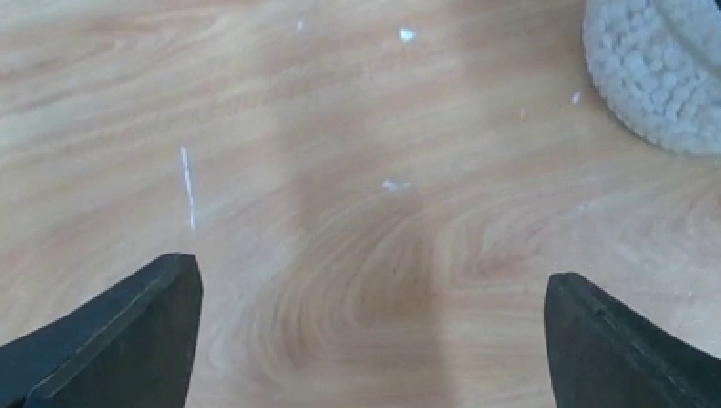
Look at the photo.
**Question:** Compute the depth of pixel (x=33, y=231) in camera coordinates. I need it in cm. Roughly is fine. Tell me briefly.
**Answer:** Measured from the camera, pixel (x=33, y=231) is 22 cm away.

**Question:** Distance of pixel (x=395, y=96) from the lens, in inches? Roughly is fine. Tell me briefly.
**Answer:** From the lens, pixel (x=395, y=96) is about 9 in away.

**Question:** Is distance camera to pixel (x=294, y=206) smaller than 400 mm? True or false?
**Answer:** True

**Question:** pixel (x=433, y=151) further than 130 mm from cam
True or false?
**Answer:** True

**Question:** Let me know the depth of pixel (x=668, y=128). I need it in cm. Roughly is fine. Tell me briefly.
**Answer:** The distance from the camera to pixel (x=668, y=128) is 19 cm.

